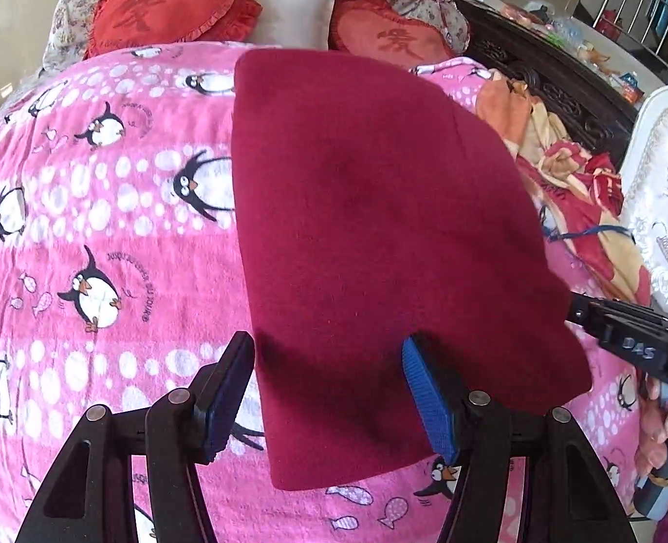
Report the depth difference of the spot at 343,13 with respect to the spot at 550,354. 17.8 in
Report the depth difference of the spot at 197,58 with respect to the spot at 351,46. -14.8 in
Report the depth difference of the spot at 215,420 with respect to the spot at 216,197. -4.4 in
